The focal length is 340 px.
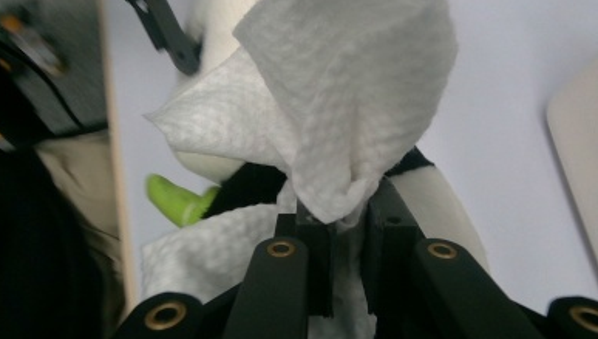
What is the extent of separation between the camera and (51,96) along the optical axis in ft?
3.513

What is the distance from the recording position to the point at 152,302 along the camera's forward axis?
0.060 meters

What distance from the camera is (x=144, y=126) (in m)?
0.276

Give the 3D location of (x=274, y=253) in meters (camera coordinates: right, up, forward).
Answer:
(-0.005, -0.017, 0.070)

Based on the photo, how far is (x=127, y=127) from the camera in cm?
27.6

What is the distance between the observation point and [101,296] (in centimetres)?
32.8

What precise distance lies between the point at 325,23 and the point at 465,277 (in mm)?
59

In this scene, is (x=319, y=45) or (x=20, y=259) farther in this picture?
(x=20, y=259)

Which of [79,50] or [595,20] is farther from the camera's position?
[79,50]

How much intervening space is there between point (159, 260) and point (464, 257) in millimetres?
77

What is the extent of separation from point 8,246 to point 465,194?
1.242 feet

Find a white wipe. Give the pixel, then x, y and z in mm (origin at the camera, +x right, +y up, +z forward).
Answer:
[343, 101], at (10, 15, 75)

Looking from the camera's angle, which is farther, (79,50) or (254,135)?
(79,50)

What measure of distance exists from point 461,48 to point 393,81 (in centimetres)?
28.1

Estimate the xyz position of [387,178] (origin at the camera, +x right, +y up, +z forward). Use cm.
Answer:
(2.6, -0.3, 10.0)

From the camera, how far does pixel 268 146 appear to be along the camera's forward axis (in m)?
0.094

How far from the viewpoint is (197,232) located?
0.098 metres

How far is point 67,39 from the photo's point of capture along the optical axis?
115.3cm
